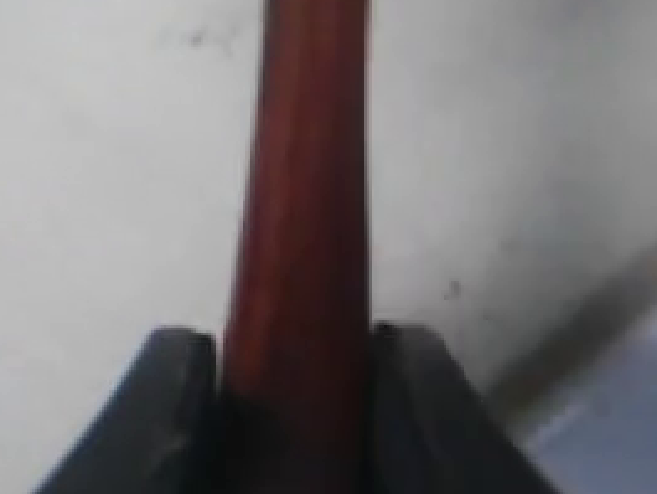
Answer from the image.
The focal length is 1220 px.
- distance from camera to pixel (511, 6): 135mm
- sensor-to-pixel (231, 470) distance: 111mm
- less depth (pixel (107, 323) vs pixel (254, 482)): pixel (254, 482)
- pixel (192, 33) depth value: 138mm
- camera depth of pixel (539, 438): 176mm
